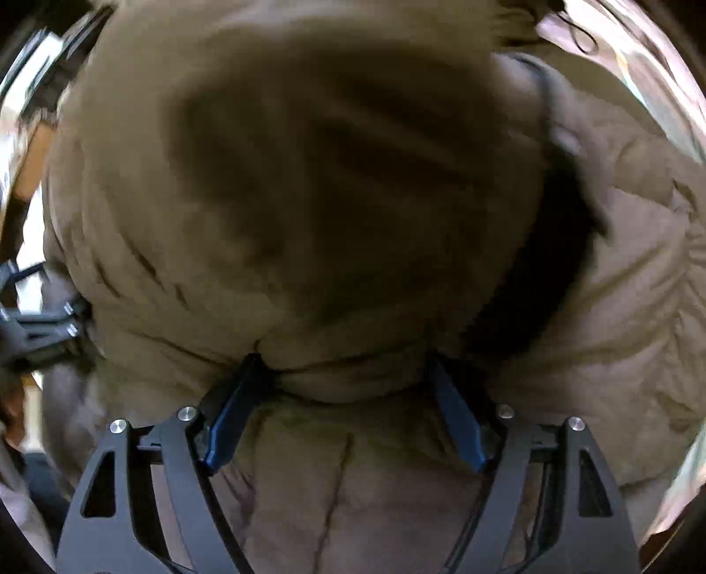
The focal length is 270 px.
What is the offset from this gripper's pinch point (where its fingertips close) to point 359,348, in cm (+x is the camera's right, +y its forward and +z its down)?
(0.3, -3.2, -1.5)

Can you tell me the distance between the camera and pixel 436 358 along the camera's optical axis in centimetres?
9.8

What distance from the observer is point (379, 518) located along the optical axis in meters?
0.090

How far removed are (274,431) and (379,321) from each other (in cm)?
7.1

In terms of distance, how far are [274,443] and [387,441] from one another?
0.167 ft

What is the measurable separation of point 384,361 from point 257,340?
0.051 m

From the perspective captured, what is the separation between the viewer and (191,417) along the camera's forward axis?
6.8cm

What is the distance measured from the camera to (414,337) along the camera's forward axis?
0.098m

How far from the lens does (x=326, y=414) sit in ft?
0.356

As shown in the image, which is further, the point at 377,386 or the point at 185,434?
the point at 377,386

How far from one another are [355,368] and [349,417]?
0.025m

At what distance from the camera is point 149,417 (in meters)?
0.108

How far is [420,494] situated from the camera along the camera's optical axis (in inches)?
3.62

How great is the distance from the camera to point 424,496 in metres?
0.091

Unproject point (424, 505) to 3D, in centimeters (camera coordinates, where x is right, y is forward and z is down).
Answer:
(3.4, 9.0, 9.8)

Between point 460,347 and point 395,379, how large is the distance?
0.028 metres

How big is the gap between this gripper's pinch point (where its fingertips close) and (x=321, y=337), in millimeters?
40

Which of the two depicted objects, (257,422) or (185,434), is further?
(257,422)

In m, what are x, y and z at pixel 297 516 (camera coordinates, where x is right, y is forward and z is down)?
(-0.024, 0.092, 0.107)

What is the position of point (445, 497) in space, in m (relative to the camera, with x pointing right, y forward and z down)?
(0.043, 0.090, 0.094)

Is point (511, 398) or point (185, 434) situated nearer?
point (185, 434)

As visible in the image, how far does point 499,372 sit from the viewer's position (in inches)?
3.70

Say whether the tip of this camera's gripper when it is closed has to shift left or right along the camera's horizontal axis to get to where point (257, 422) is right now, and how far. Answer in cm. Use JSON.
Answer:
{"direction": "left", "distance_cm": 4.4}
